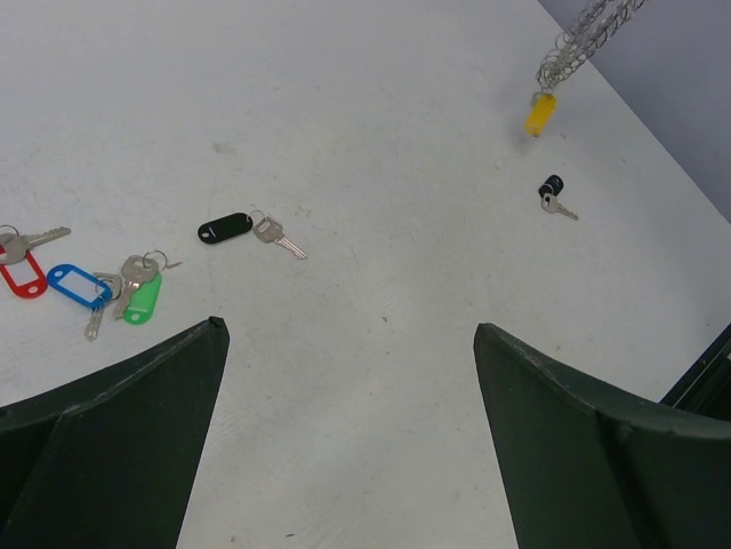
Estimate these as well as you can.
The red-tagged key at pixel 22,275 sits, compared with the green-tagged key at pixel 145,300, to the left in the photo.
The blue-tagged key at pixel 78,286 is, relative to the gripper in this image, on the left.
